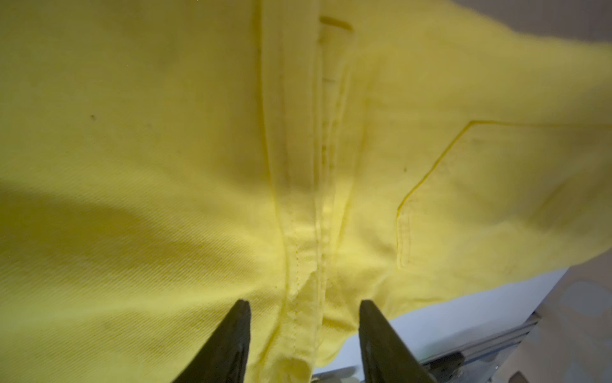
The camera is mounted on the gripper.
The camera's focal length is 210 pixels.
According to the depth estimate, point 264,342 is 15.3 cm from the camera.
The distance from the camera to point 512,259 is 23.7 cm.
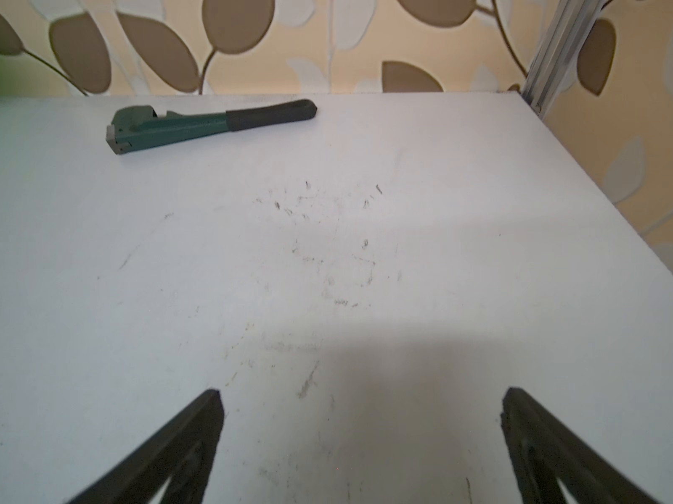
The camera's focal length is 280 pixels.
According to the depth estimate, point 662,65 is 24.9 cm from the camera.
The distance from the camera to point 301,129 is 34.6 cm.
